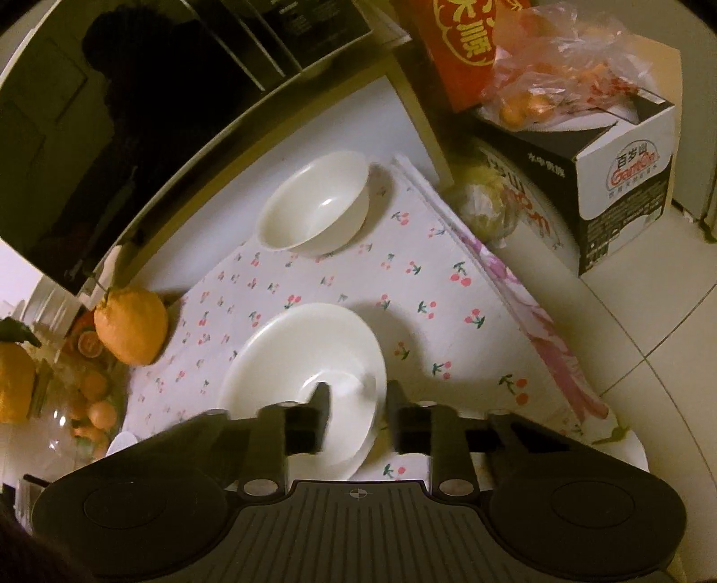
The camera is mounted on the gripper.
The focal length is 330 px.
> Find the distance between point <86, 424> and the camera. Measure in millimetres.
300 mm
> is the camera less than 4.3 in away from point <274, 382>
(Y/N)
N
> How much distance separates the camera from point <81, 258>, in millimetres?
280 mm
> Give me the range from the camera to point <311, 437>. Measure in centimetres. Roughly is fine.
9 cm
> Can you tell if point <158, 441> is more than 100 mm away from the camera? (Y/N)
N
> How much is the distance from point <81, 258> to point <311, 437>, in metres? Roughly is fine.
0.37 m
